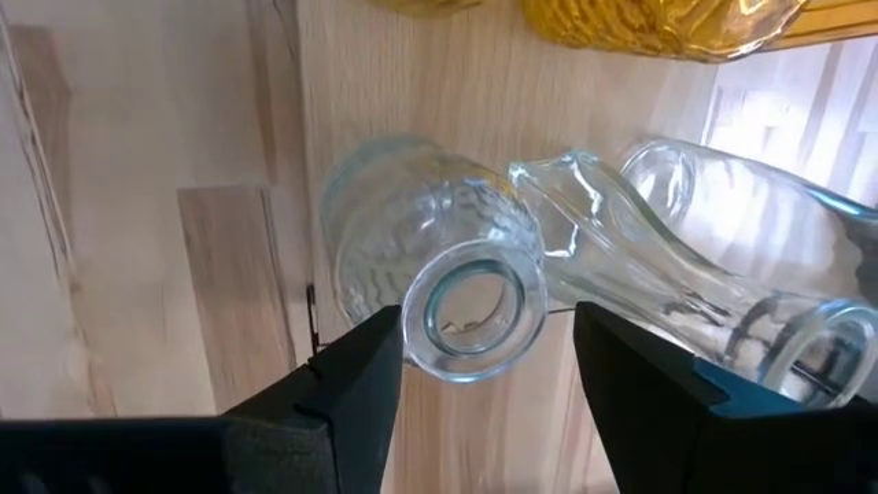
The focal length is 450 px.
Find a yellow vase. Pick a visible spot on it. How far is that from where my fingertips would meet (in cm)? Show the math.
Where the fingertips would meet: at (490, 323), depth ≈ 10.9 cm
Yellow vase: at (696, 29), depth ≈ 11.4 cm
Forward = object depth - fingertip depth = 11.4 - 10.9 = 0.5 cm
Right of the fingertips ≈ 5.4 cm
Down from the fingertips ≈ -7.5 cm
Straight-line distance = sqrt(forward^2 + right^2 + down^2) = sqrt(0.5^2 + 5.4^2 + (-7.5)^2) = 9.3 cm
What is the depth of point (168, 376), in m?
0.225
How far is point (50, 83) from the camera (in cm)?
17.0
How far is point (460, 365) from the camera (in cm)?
10.9
